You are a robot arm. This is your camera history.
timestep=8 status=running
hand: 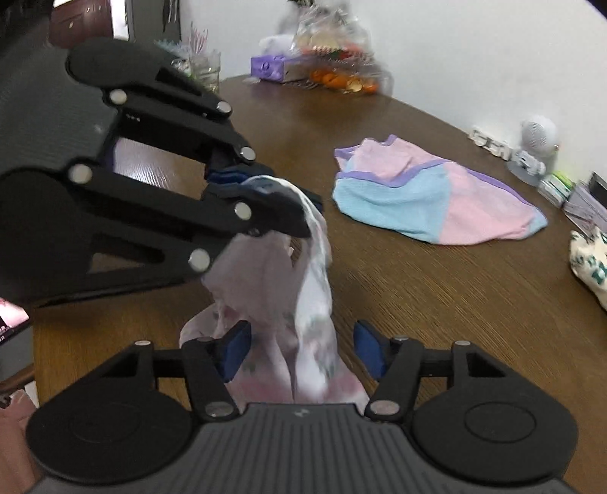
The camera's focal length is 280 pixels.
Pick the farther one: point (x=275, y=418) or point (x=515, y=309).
point (x=515, y=309)
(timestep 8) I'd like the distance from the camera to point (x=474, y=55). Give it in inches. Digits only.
16
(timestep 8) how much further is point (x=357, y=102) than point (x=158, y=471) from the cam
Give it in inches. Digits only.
21
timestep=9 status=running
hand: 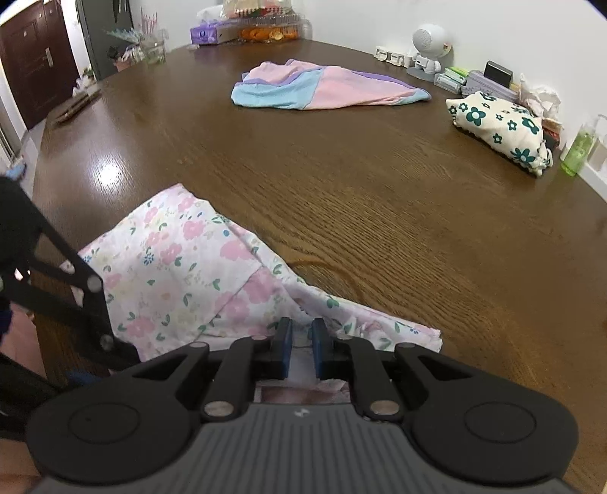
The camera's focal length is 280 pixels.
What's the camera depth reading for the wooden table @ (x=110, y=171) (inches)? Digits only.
11
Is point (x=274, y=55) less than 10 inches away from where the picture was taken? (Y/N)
N
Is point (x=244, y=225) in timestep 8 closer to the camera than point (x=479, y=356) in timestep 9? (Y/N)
Y
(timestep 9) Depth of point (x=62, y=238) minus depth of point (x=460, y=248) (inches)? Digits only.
-5
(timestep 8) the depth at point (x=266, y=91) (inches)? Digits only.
24
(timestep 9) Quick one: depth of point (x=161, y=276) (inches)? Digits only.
7
